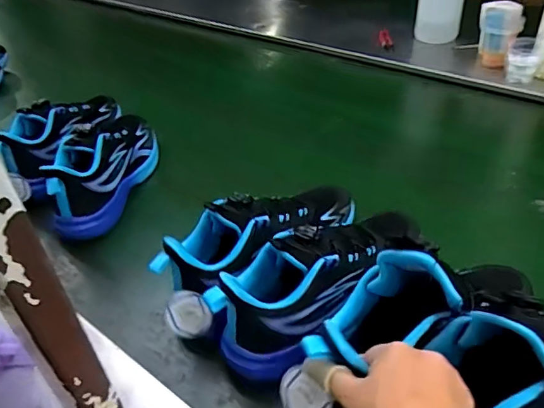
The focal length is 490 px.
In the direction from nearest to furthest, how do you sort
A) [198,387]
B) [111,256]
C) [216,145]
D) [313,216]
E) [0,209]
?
1. [0,209]
2. [198,387]
3. [313,216]
4. [111,256]
5. [216,145]

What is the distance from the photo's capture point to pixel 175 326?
509 mm

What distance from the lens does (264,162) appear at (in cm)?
90.4

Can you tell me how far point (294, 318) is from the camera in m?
0.466

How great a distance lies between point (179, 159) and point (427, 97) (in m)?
0.502

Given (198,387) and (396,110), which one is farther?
(396,110)

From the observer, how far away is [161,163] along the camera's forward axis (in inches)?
33.22

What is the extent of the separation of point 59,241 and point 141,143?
20.9 centimetres

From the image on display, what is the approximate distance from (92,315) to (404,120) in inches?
26.36

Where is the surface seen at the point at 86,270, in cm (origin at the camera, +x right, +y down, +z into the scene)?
(-25.4, 9.0, 66.5)

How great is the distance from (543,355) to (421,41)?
92.9 cm

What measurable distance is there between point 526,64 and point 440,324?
68.6 cm

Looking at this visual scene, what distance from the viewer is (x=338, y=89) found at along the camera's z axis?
1055mm

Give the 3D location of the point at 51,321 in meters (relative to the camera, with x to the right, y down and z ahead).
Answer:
(-0.091, 0.049, 0.200)

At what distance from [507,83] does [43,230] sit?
853 mm

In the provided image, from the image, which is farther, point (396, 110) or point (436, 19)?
point (436, 19)

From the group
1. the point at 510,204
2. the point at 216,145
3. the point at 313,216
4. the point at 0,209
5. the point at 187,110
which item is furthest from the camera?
the point at 187,110

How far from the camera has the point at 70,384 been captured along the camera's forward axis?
224mm

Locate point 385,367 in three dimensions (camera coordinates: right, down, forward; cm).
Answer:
(7.9, 11.4, 34.6)

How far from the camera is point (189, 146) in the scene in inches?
36.41

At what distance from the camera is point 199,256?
569 mm

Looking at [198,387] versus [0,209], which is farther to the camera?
[198,387]

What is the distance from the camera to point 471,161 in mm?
901
